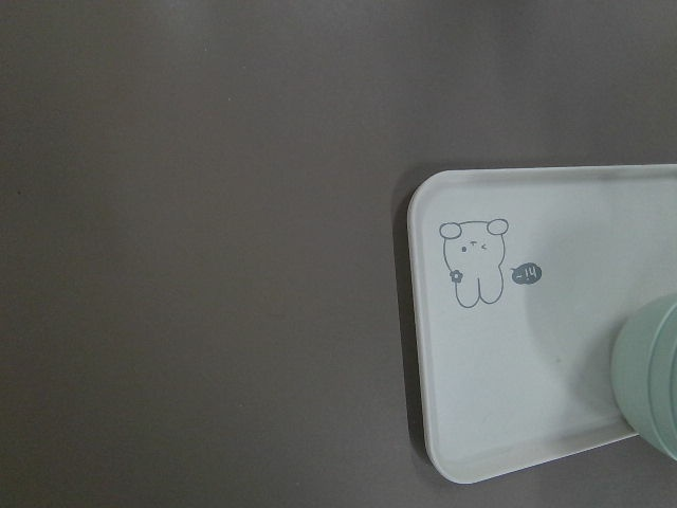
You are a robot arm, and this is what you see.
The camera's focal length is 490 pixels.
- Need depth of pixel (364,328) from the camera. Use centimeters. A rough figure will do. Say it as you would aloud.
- thirty-three centimetres
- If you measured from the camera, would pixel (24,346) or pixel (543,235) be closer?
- pixel (24,346)
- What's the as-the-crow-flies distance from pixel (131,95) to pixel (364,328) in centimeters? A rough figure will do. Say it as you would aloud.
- twenty centimetres
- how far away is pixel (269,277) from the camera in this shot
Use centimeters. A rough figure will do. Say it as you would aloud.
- thirty-one centimetres
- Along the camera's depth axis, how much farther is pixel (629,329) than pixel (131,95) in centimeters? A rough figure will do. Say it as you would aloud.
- nine centimetres
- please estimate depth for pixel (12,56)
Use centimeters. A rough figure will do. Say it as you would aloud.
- twenty-six centimetres
